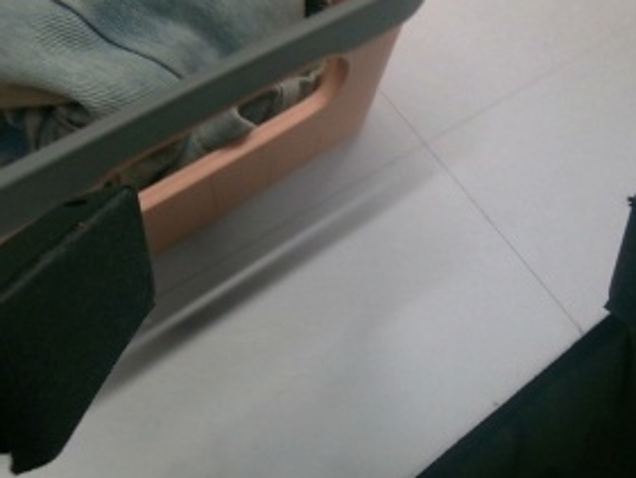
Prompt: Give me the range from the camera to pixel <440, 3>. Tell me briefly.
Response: I'd estimate 26.3 centimetres.

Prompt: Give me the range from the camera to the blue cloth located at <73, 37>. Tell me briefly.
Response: I'd estimate 13.5 centimetres.

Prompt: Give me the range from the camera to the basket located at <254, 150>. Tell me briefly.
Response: I'd estimate 16.2 centimetres.

